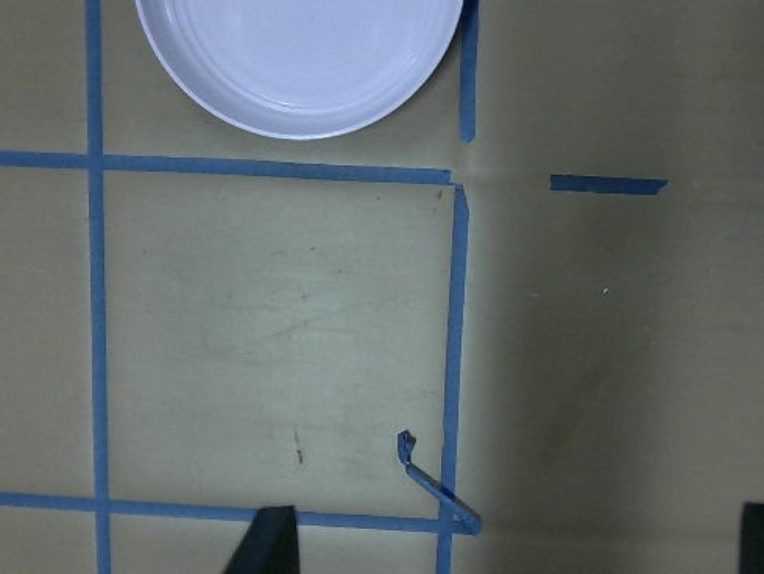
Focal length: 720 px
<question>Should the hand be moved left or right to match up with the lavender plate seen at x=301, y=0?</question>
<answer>Left.</answer>
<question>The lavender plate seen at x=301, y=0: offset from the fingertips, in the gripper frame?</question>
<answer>11.6 centimeters left; 18.3 centimeters up; 30.9 centimeters forward.</answer>
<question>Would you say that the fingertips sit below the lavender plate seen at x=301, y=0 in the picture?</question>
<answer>Yep.</answer>
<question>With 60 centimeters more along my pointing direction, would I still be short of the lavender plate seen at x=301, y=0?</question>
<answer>Nope.</answer>
